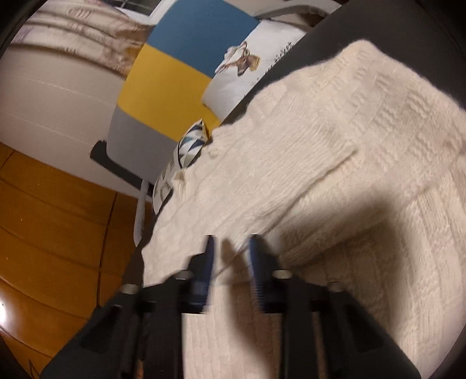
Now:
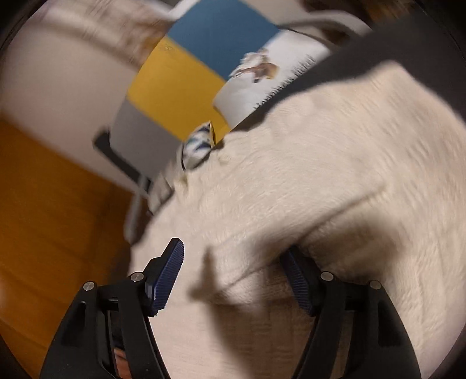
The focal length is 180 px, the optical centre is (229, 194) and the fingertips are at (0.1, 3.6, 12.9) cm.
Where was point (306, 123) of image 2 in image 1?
[280, 107]
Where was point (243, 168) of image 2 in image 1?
[229, 156]
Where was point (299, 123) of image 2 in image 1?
[274, 108]
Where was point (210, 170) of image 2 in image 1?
[202, 164]
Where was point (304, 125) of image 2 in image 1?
[278, 108]
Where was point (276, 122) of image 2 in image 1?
[255, 111]
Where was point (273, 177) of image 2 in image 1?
[256, 158]
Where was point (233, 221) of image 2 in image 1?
[226, 204]
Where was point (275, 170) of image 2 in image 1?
[257, 152]
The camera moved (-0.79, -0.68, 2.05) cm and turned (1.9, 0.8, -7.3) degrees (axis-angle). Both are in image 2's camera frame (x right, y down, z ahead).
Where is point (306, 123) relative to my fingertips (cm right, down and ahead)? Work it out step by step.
Same point in image 1: (280, 107)
Lens distortion: large, but it mostly cancels out here
Corrected for the turn = (280, 107) rotated by (-1.9, -0.8, 7.3) degrees = (287, 121)
Disparity in x = 287 - 306 = -19 px
Pixels from centre = 287 - 229 = 58 px
Depth = (focal length * move right - pixels from centre * move ahead) / disparity = (180 * (-0.79) - 58 * 2.05) / (-19) = (-142.2 - 118.9) / (-19) = -261.1 / (-19) = 13.7 cm
Right of the camera ≈ 6.7 cm
Down from the camera ≈ -6.1 cm
Offset = (right, down, depth) - fingertips = (6.7, -6.1, 13.7) - (0.1, 3.6, 12.9) = (6.6, -9.7, 0.8) cm
Would closing now pinch that exact spot? no
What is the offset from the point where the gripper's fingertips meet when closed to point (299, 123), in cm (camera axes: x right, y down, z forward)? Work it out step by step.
Same point in image 1: (274, 108)
Lens distortion: too large to triangulate
Depth ≈ 14.4 cm
Right of the camera ≈ 6.3 cm
Down from the camera ≈ -6.3 cm
Offset = (right, down, depth) - fingertips = (6.3, -6.3, 14.4) - (0.1, 3.6, 12.9) = (6.2, -9.9, 1.5) cm
Would closing now pinch that exact spot? no
